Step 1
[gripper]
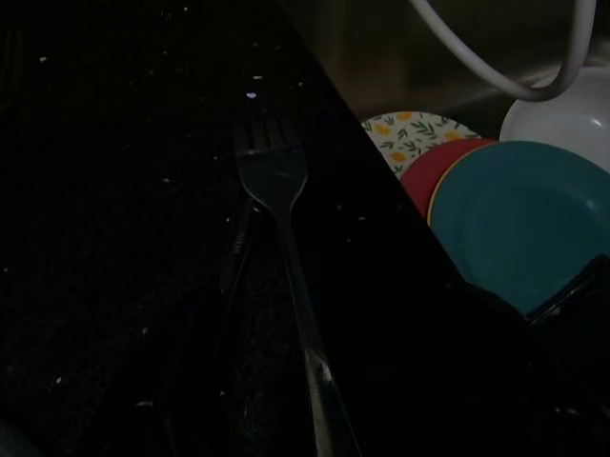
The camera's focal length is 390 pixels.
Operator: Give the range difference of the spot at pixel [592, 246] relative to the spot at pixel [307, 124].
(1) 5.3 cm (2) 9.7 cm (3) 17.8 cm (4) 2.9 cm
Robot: 3
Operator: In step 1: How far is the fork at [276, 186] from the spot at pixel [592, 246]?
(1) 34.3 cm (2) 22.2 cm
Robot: 1
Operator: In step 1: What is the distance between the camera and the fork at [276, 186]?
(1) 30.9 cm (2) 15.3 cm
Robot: 2
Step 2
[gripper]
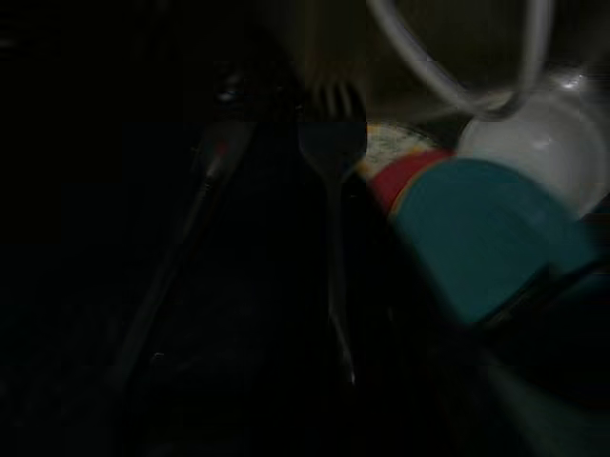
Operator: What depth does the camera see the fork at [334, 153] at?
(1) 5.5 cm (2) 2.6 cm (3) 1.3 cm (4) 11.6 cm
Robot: 4
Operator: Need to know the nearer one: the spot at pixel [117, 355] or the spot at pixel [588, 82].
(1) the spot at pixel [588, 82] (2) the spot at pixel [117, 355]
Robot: 2
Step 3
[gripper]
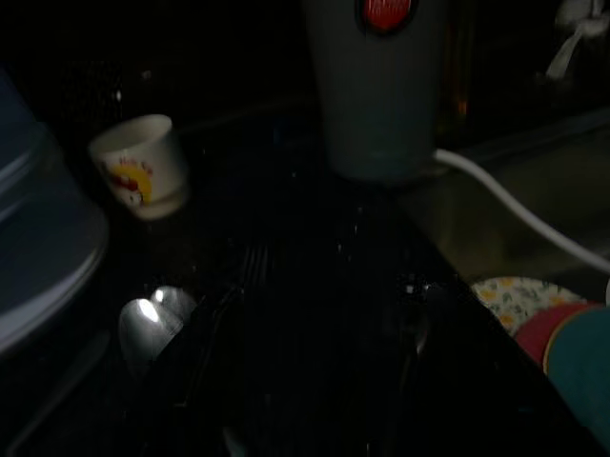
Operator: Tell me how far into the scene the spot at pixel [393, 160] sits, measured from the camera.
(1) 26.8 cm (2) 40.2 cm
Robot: 2
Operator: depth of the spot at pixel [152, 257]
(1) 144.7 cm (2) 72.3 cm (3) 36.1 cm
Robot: 3
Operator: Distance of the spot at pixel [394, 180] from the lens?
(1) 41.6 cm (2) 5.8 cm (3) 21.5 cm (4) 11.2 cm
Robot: 1
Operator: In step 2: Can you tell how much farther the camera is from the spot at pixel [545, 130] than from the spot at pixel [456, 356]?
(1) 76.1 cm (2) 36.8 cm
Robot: 2
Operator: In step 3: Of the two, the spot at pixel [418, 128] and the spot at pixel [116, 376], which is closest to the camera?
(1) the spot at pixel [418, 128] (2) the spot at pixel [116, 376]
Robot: 2
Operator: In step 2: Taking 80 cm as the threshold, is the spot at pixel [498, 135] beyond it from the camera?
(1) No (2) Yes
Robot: 1
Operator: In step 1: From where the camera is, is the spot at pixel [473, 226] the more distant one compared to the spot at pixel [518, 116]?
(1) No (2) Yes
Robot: 1
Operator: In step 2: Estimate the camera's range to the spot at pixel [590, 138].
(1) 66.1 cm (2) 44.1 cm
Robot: 2
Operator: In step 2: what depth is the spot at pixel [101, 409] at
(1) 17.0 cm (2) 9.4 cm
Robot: 2
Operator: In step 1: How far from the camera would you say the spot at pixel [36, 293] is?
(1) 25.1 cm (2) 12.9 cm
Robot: 2
